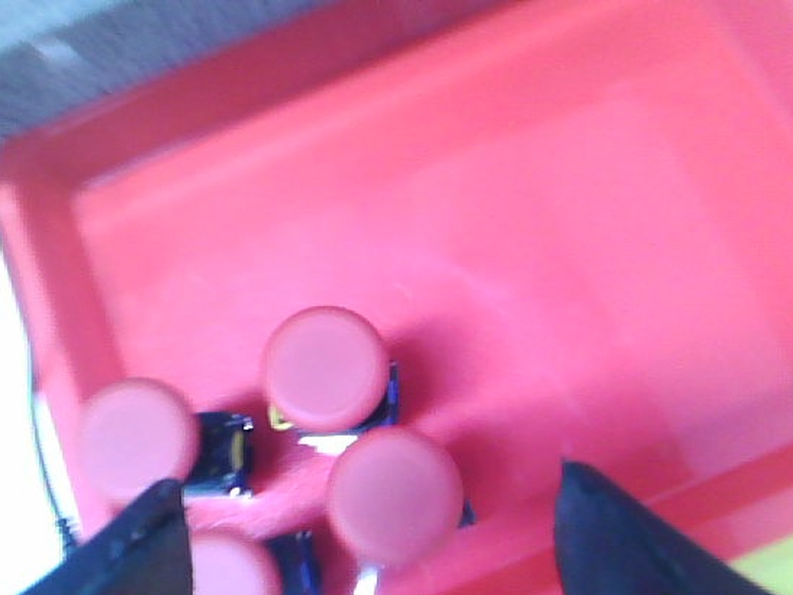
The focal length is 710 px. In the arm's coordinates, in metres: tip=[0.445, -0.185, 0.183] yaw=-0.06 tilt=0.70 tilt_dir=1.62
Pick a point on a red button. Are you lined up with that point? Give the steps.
Red button: pixel (393, 486)
Spot straight below the gripper: (411, 550)
Error right in the image ≈ -0.005 m
Error up in the image ≈ 0.017 m
Image right, in the arm's axes = (cos(yaw), sin(yaw)) = (cos(-0.06), sin(-0.06)) = (0.998, -0.060)
Image up, in the arm's axes = (-sin(yaw), cos(yaw)) = (0.060, 0.998)
Move = error right · image right + error up · image up = -0.005 · (0.998, -0.060) + 0.017 · (0.060, 0.998) = (-0.004, 0.017) m
Goal = tip + move = (0.445, -0.185) + (-0.004, 0.017) = (0.441, -0.168) m
Distance to move = √((-0.004)² + 0.017²) = 0.017 m
Lined up (within 0.02 m)? 0.017 < 0.02, so yes
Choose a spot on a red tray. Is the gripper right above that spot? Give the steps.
Red tray: pixel (567, 196)
Spot straight below the gripper: (411, 550)
Error right in the image ≈ 0.065 m
Error up in the image ≈ 0.140 m
Image right, in the arm's axes = (cos(yaw), sin(yaw)) = (cos(-0.06), sin(-0.06)) = (0.998, -0.060)
Image up, in the arm's axes = (-sin(yaw), cos(yaw)) = (0.060, 0.998)
Move = error right · image right + error up · image up = 0.065 · (0.998, -0.060) + 0.140 · (0.060, 0.998) = (0.073, 0.136) m
Goal = tip + move = (0.445, -0.185) + (0.073, 0.136) = (0.518, -0.049) m
Distance to move = √(0.073² + 0.136²) = 0.154 m
Lined up (within 0.02 m)? 0.154 ≥ 0.02, so no
